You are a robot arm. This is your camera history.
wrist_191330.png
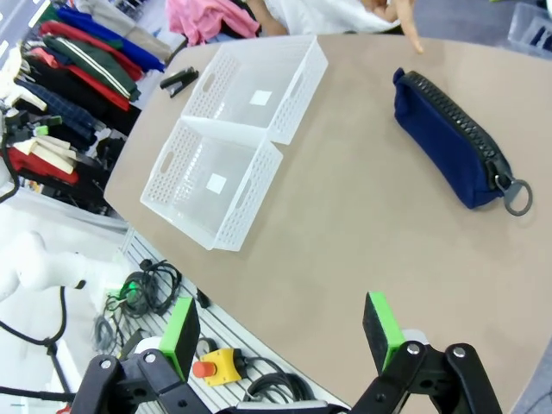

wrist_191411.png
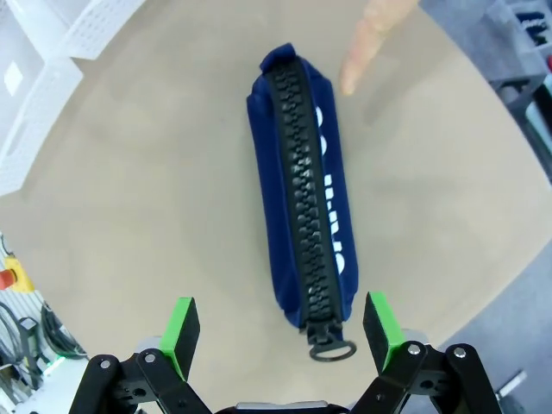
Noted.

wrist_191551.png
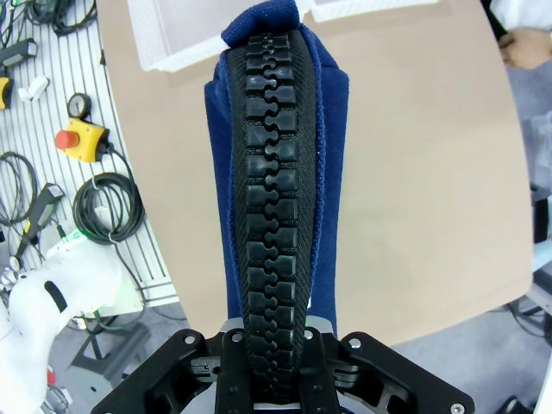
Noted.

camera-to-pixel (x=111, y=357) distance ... 124.6 cm
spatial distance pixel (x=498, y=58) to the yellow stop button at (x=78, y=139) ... 74.7 cm
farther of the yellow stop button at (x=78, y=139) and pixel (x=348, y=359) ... the yellow stop button at (x=78, y=139)
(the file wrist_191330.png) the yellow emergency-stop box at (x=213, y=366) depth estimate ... 59.6 cm
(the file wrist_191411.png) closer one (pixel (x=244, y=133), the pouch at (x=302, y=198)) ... the pouch at (x=302, y=198)
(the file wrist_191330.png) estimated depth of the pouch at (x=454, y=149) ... 33.2 cm
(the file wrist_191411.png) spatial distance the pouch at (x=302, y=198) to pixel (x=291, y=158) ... 2.6 cm
